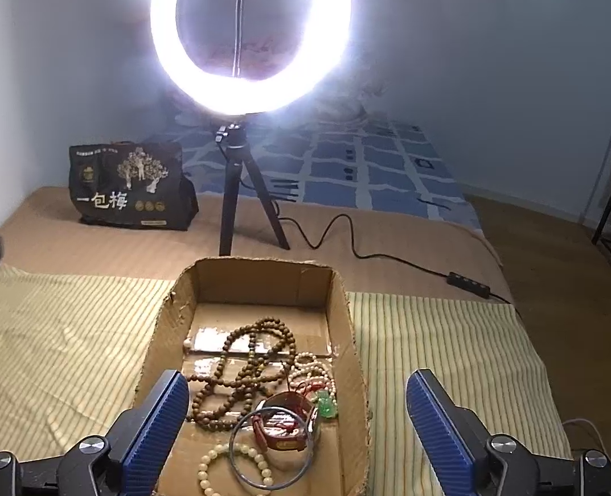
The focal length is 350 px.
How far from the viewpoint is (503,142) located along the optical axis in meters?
1.507

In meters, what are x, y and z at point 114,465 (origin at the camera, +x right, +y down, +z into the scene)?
(-0.044, 0.049, 0.060)

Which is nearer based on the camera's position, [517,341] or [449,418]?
[449,418]

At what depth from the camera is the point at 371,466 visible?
25.2 centimetres

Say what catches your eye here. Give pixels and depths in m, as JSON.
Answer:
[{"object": "striped yellow cloth", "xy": [20, 358], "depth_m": 0.299}]

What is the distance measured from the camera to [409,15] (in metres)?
1.270

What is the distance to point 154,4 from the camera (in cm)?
33.6

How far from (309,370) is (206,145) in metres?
0.836

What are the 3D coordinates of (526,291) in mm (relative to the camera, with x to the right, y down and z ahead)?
(776, 135, 1049)

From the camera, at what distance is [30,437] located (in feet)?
0.738

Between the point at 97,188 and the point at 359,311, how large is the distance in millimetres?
476

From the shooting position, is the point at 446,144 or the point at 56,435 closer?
the point at 56,435

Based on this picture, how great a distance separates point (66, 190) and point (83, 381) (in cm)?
54.3

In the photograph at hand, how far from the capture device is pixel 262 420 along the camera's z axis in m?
0.267

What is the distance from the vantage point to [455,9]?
3.972ft

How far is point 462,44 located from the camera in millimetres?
1297

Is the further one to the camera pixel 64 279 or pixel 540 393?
pixel 64 279

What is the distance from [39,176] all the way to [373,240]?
760 millimetres
